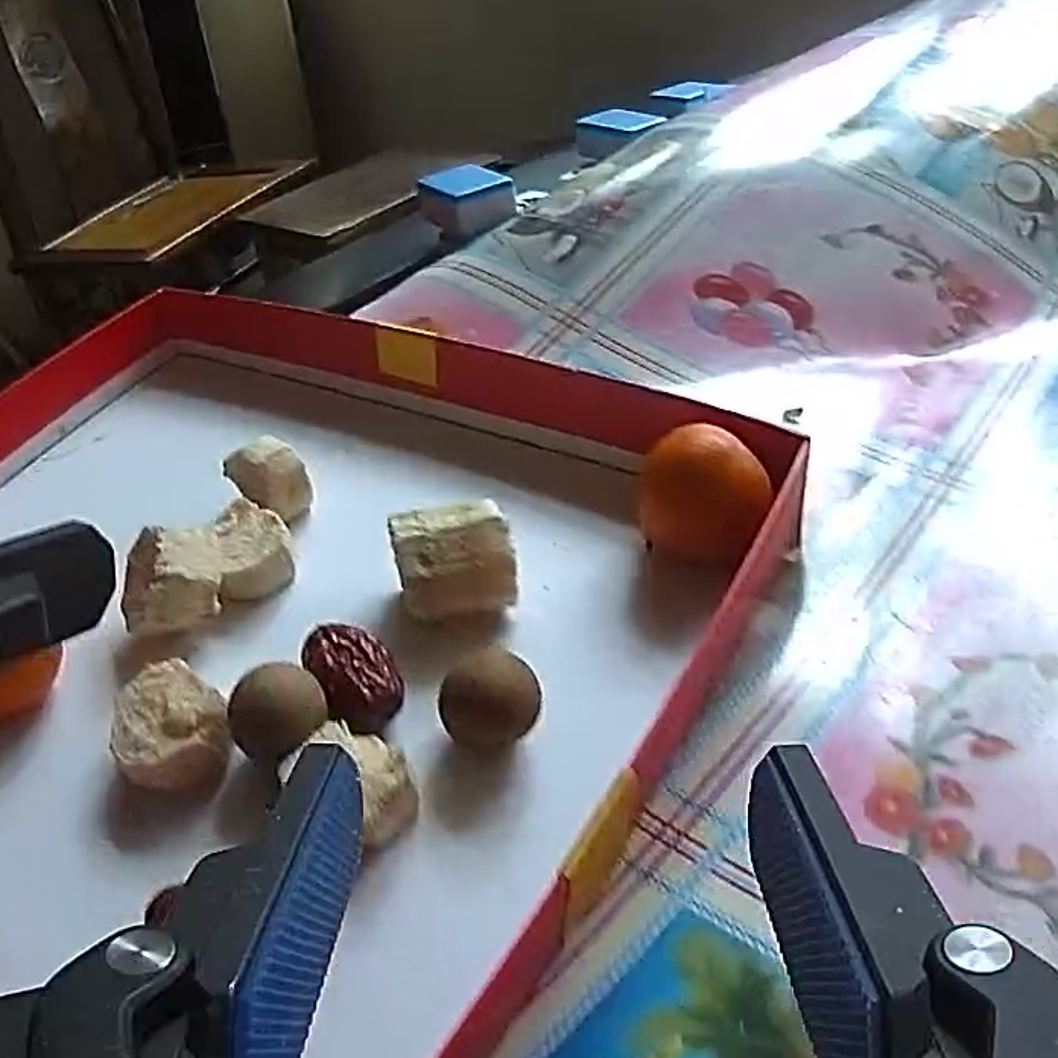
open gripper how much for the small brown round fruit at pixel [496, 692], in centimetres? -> 2.2 cm wide.
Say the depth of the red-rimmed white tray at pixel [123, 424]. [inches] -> It's 12.6 in away.
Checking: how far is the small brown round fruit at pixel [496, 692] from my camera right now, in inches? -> It's 7.7 in away.
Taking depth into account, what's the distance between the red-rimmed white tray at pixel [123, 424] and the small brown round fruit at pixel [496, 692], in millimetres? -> Around 205 mm.
